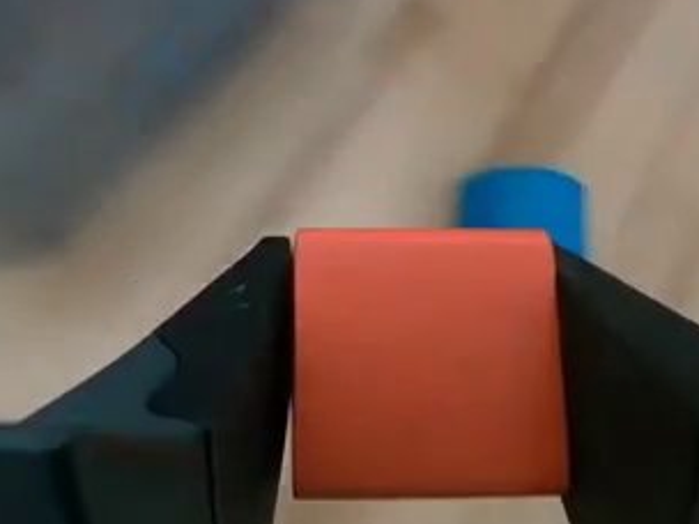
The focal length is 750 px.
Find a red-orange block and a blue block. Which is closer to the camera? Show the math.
Red-orange block: pixel (426, 361), depth ≈ 8.3 cm
Blue block: pixel (525, 198), depth ≈ 20.7 cm
Comparison: 8.3 < 20.7
Answer: red-orange block
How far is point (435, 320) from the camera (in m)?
0.085
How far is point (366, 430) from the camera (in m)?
0.081
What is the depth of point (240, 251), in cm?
21.0
